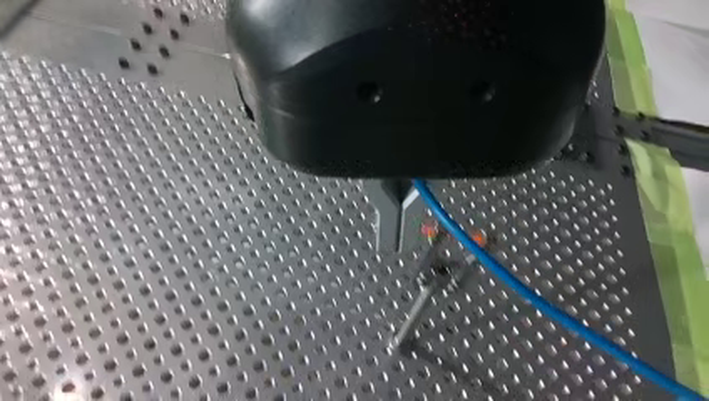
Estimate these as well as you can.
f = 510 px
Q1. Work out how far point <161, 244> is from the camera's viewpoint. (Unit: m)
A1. 0.413 metres

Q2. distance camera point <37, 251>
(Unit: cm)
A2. 39.5 centimetres

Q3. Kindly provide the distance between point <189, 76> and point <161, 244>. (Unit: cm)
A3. 20.0 centimetres

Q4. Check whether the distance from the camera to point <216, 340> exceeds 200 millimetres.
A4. yes

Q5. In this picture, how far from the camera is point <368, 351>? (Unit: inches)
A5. 15.2 inches

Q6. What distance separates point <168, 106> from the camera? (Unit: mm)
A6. 495 millimetres

